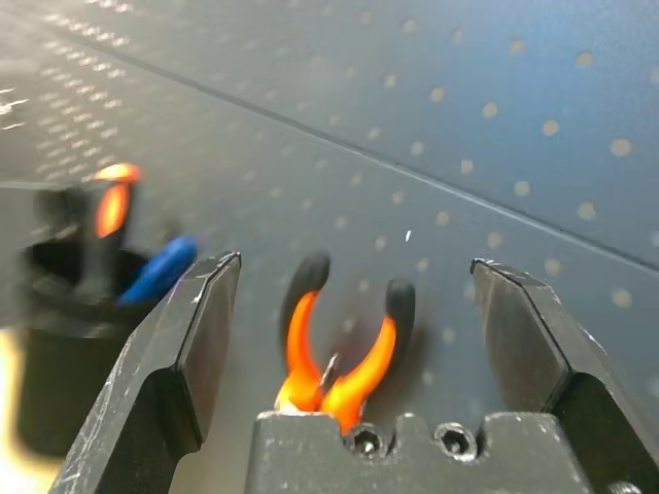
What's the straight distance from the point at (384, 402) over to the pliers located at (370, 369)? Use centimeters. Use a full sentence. A straight line from the point at (384, 402) to the pliers located at (370, 369) would be 3.9 cm long.
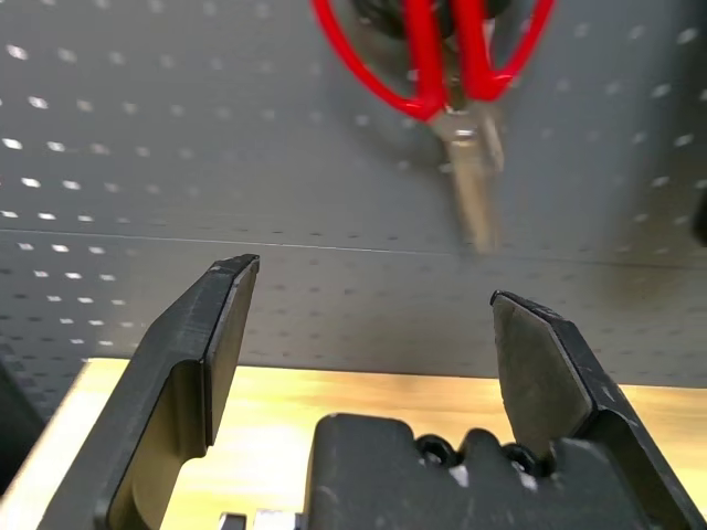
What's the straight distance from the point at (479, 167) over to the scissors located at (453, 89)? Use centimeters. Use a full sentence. A straight line from the point at (479, 167) to the scissors located at (453, 89) would be 4.4 cm long.
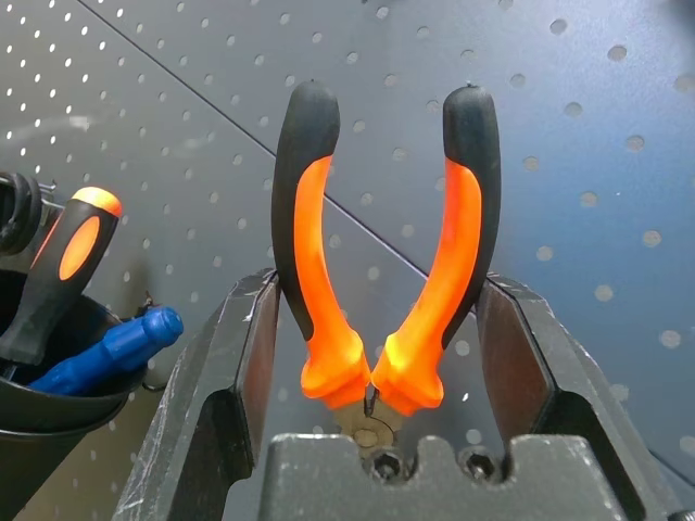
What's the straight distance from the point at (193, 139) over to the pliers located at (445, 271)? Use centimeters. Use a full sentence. A straight line from the point at (193, 139) to the pliers located at (445, 271) would be 19.1 cm long.
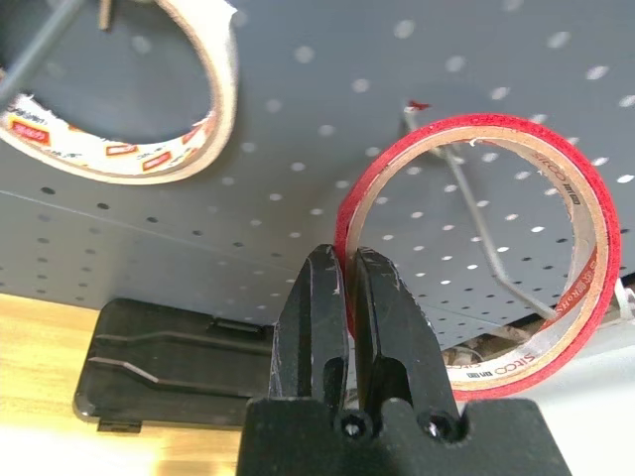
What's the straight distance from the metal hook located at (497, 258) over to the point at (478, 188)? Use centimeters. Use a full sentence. A straight line from the metal hook located at (497, 258) to the point at (478, 188) would be 7.6 cm long.
